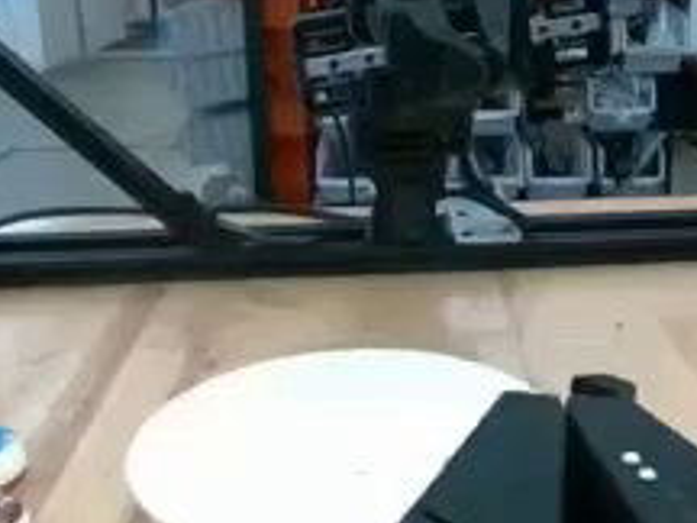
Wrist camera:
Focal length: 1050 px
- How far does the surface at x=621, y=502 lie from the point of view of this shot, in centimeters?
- approximately 7.5 cm
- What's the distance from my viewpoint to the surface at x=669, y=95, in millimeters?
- approximately 2149 mm
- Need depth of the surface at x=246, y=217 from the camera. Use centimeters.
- approximately 83.2 cm
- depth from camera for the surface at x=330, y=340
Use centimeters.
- approximately 63.9 cm
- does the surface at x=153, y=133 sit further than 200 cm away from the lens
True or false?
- true
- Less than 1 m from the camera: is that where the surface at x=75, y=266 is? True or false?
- true
